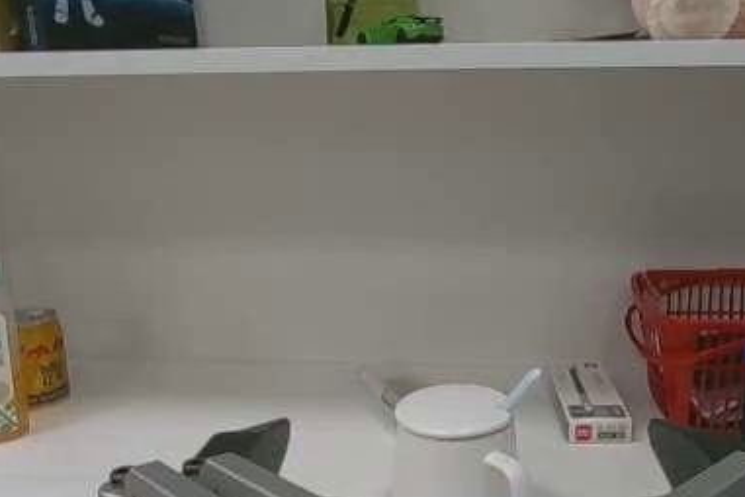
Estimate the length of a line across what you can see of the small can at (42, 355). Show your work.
True span ≈ 9.3 cm
Endpoints: (40, 310), (46, 402)
Apparent span = √((46 − 40)² + (402 − 310)²) = 92 px
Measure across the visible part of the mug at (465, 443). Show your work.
True span ≈ 8.1 cm
Endpoints: (395, 443), (515, 443)
Apparent span = 515 − 395 = 120 px
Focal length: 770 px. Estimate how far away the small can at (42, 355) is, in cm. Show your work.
Distance from the camera = focal length × true span / apparent span = 770 × 9.3 / 92 = 77.8 cm
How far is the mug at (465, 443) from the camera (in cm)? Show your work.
Distance from the camera = focal length × true span / apparent span = 770 × 8.1 / 120 = 52.0 cm
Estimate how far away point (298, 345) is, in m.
0.89
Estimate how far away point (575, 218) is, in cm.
82.8
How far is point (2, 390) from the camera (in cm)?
69.6
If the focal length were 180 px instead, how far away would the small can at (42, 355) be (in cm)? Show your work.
Distance from the camera = focal length × true span / apparent span = 180 × 9.3 / 92 = 18.2 cm
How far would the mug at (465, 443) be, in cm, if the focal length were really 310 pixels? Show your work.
Distance from the camera = focal length × true span / apparent span = 310 × 8.1 / 120 = 20.9 cm
